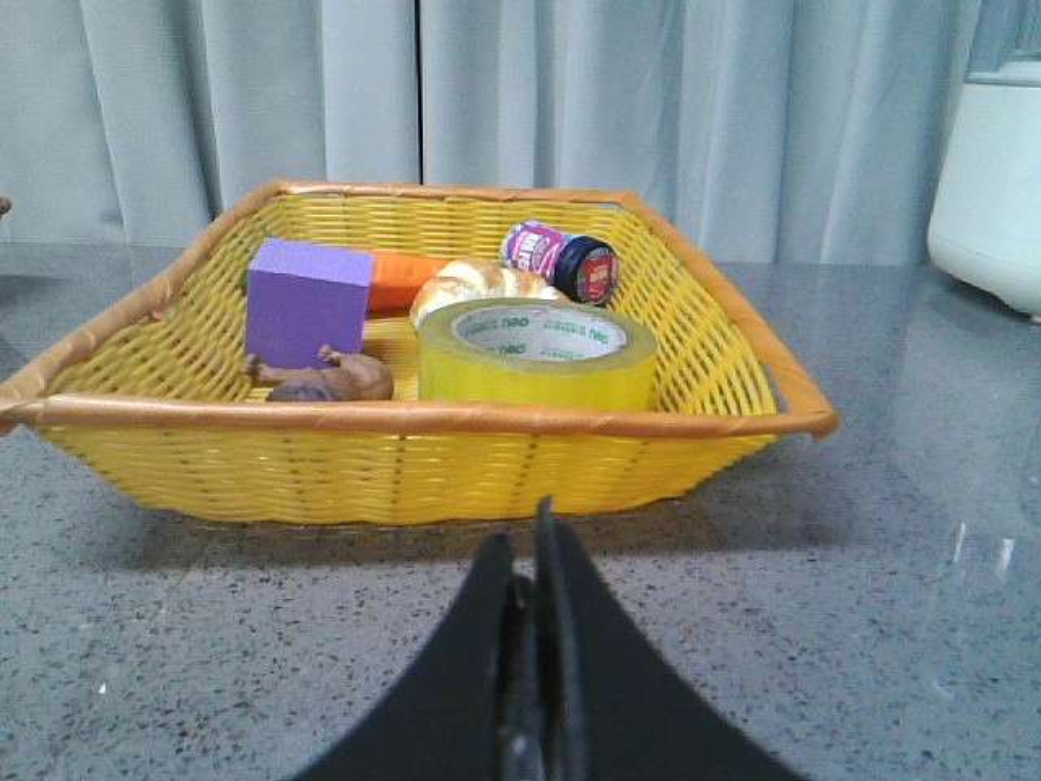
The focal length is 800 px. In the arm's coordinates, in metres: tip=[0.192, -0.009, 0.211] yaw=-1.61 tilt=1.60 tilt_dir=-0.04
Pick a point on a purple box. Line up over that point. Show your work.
Purple box: at (306, 300)
Going straight down, the gripper lands: below the picture
Offset right in the picture ≈ -0.113 m
Offset up in the picture ≈ 0.304 m
Picture right, in the arm's axes = (cos(yaw), sin(yaw)) = (cos(-1.61), sin(-1.61)) = (-0.039, -0.999)
Picture up, in the arm's axes = (-sin(yaw), cos(yaw)) = (0.999, -0.039)
Move = offset right · picture right + offset up · picture up = -0.113 · (-0.039, -0.999) + 0.304 · (0.999, -0.039) = (0.308, 0.101) m
Target = tip + move = (0.192, -0.009) + (0.308, 0.101) = (0.500, 0.092) m
Distance to move = √(0.308² + 0.101²) = 0.324 m
Lined up already (within 0.02 m)? 0.324 ≥ 0.02, so no
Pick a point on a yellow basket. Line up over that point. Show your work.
Yellow basket: at (425, 417)
Going straight down, the gripper lands: below the picture
Offset right in the picture ≈ -0.035 m
Offset up in the picture ≈ 0.149 m
Picture right, in the arm's axes = (cos(yaw), sin(yaw)) = (cos(-1.61), sin(-1.61)) = (-0.039, -0.999)
Picture up, in the arm's axes = (-sin(yaw), cos(yaw)) = (0.999, -0.039)
Move = offset right · picture right + offset up · picture up = -0.035 · (-0.039, -0.999) + 0.149 · (0.999, -0.039) = (0.150, 0.029) m
Target = tip + move = (0.192, -0.009) + (0.150, 0.029) = (0.342, 0.020) m
Distance to move = √(0.150² + 0.029²) = 0.153 m
Lined up already (within 0.02 m)? 0.153 ≥ 0.02, so no
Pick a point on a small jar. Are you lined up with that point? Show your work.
Small jar: at (565, 262)
Going straight down, the gripper lands: below the picture
Offset right in the picture ≈ 0.028 m
Offset up in the picture ≈ 0.428 m
Picture right, in the arm's axes = (cos(yaw), sin(yaw)) = (cos(-1.61), sin(-1.61)) = (-0.039, -0.999)
Picture up, in the arm's axes = (-sin(yaw), cos(yaw)) = (0.999, -0.039)
Move = offset right · picture right + offset up · picture up = 0.028 · (-0.039, -0.999) + 0.428 · (0.999, -0.039) = (0.426, -0.045) m
Target = tip + move = (0.192, -0.009) + (0.426, -0.045) = (0.618, -0.054) m
Distance to move = √(0.426² + (-0.045)²) = 0.428 m
Lined up (within 0.02 m)? 0.428 ≥ 0.02, so no
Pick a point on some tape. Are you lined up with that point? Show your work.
Tape: at (537, 379)
Going straight down, the gripper lands: below the picture
Offset right in the picture ≈ 0.004 m
Offset up in the picture ≈ 0.202 m
Picture right, in the arm's axes = (cos(yaw), sin(yaw)) = (cos(-1.61), sin(-1.61)) = (-0.039, -0.999)
Picture up, in the arm's axes = (-sin(yaw), cos(yaw)) = (0.999, -0.039)
Move = offset right · picture right + offset up · picture up = 0.004 · (-0.039, -0.999) + 0.202 · (0.999, -0.039) = (0.202, -0.012) m
Target = tip + move = (0.192, -0.009) + (0.202, -0.012) = (0.394, -0.021) m
Distance to move = √(0.202² + (-0.012)²) = 0.202 m
Lined up (within 0.02 m)? 0.202 ≥ 0.02, so no
